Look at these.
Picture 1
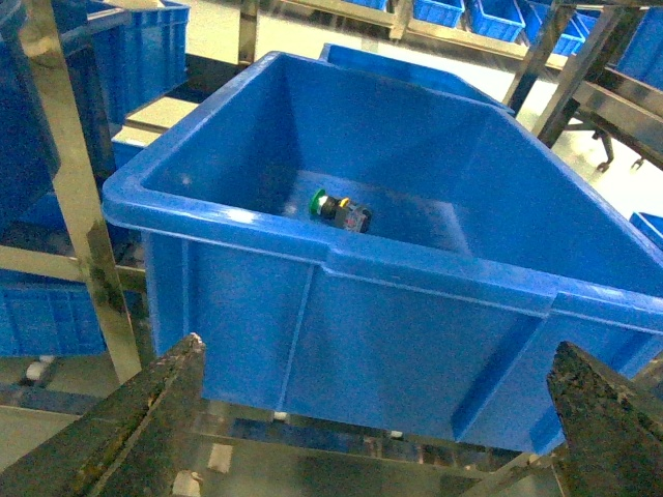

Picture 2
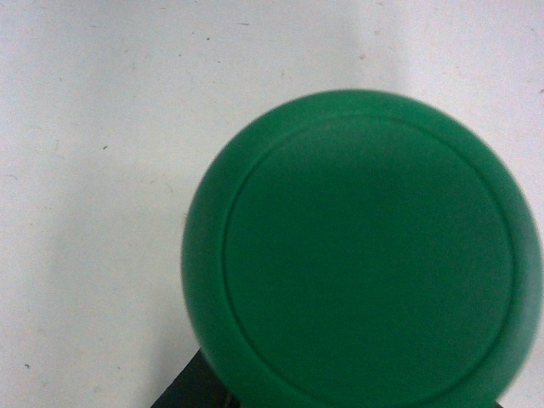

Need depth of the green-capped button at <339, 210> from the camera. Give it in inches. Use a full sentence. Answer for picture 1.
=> The distance between the camera and the green-capped button at <339, 210> comes out to 20.7 in.
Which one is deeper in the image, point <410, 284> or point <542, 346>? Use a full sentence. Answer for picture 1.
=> For point <542, 346> versus point <410, 284>, the deeper object is point <542, 346>.
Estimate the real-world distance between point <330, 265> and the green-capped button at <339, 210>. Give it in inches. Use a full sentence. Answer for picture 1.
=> The real-world distance between point <330, 265> and the green-capped button at <339, 210> is approximately 12.8 in.
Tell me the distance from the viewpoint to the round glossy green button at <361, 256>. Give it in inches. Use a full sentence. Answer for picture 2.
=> Seen from the camera, the round glossy green button at <361, 256> lies at a depth of 2.4 in.
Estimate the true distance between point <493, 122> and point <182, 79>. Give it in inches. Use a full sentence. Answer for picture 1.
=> distance from point <493, 122> to point <182, 79> is roughly 28.6 in
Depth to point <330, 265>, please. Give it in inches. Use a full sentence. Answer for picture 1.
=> The camera is separated from point <330, 265> by 8.2 in.
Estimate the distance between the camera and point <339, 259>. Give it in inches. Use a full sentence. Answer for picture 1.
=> The estimated depth of point <339, 259> from the camera is 8.1 in.
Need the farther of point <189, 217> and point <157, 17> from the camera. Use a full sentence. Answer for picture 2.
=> Measured from the camera, the farther of point <189, 217> and point <157, 17> is point <157, 17>.
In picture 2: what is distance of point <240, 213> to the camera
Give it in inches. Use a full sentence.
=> Seen from the camera, point <240, 213> lies at a depth of 2.5 in.
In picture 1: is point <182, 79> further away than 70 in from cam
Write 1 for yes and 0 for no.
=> 0
